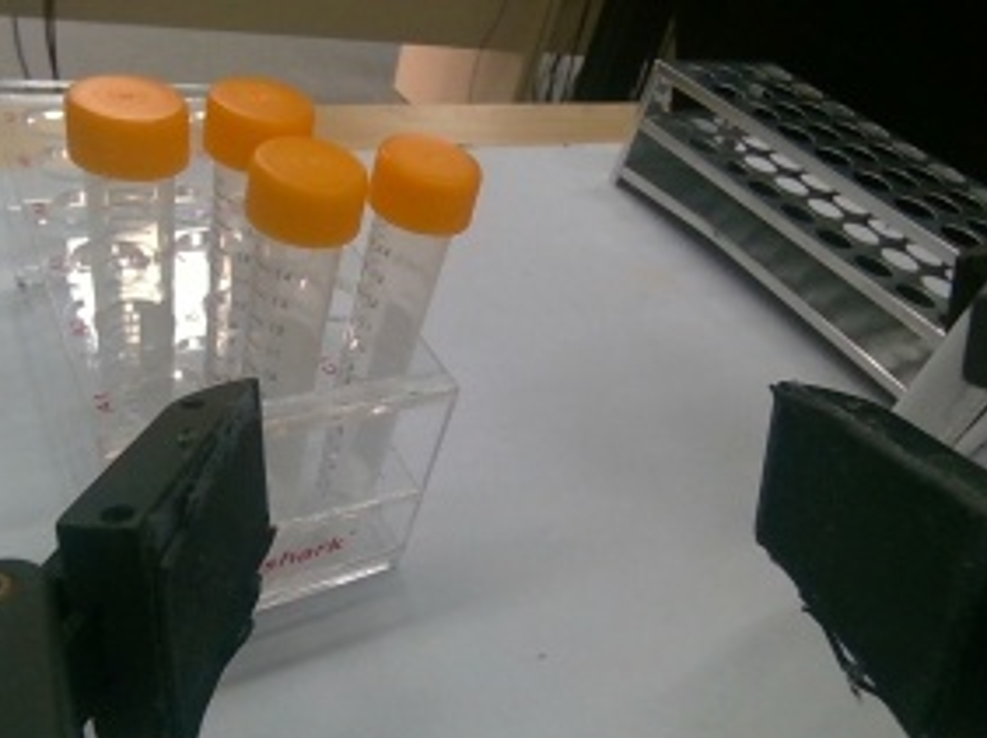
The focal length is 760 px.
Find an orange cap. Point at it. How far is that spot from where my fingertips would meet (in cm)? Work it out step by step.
Where the fingertips would meet: at (506, 462), depth ≈ 11.2 cm
Orange cap: at (124, 110), depth ≈ 13.0 cm
Forward = object depth - fingertip depth = 13.0 - 11.2 = 1.8 cm
Right of the fingertips ≈ -6.4 cm
Down from the fingertips ≈ -6.0 cm
Distance = sqrt(forward^2 + right^2 + down^2) = sqrt(1.8^2 + (-6.4)^2 + (-6.0)^2) = 9.0 cm
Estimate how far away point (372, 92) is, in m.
2.24
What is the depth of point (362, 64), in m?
2.38
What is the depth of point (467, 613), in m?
0.22
